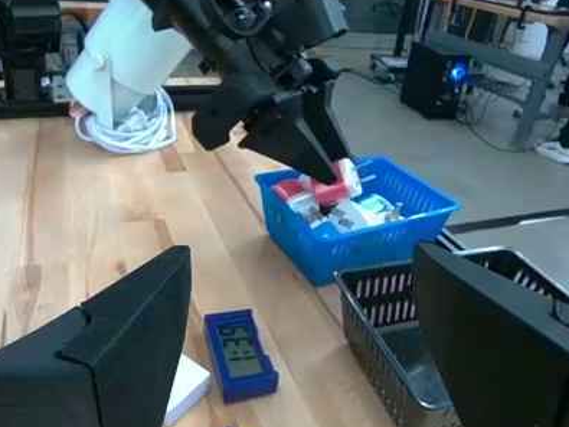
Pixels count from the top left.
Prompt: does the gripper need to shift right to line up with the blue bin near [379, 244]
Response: yes

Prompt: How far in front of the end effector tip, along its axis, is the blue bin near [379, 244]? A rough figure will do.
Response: approx. 25 cm

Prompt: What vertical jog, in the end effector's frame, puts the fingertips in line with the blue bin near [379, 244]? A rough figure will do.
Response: 12 cm down

